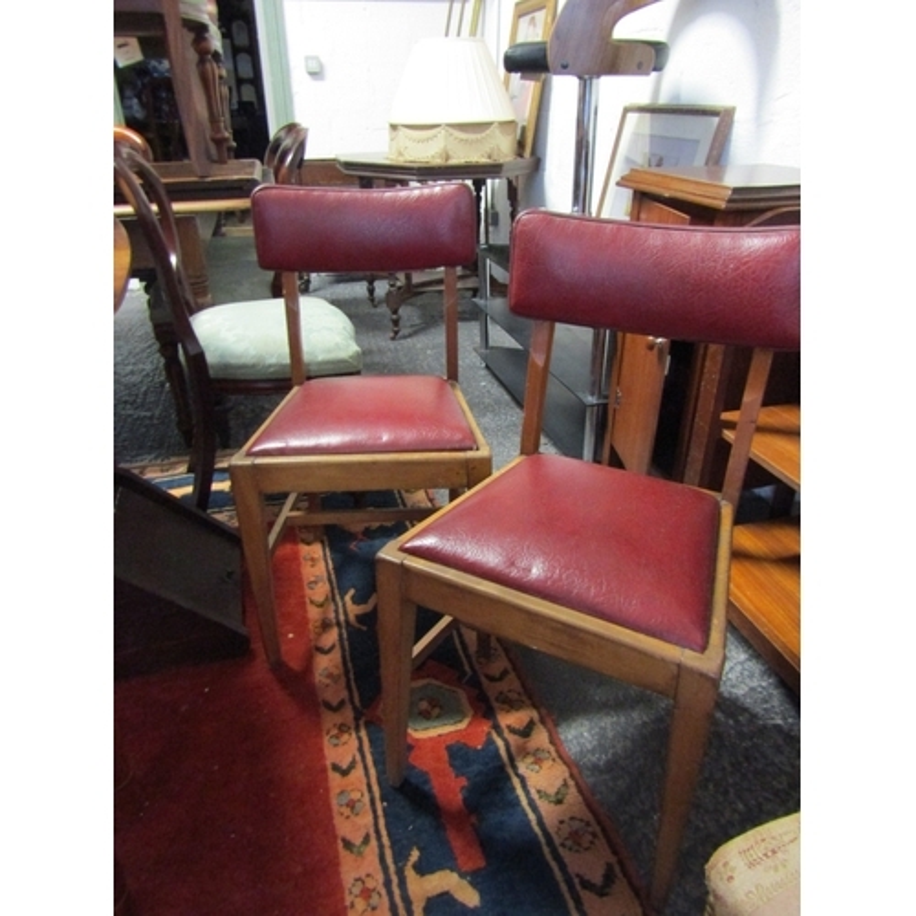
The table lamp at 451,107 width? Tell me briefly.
Probably around 0.39 m.
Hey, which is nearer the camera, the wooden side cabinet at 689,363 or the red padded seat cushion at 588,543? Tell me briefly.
Should be the red padded seat cushion.
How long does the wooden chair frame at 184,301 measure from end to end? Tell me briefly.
I'd say 0.80 m.
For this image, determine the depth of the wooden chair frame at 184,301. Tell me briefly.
About 1.76 m.
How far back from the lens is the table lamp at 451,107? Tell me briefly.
It's about 2.64 m away.
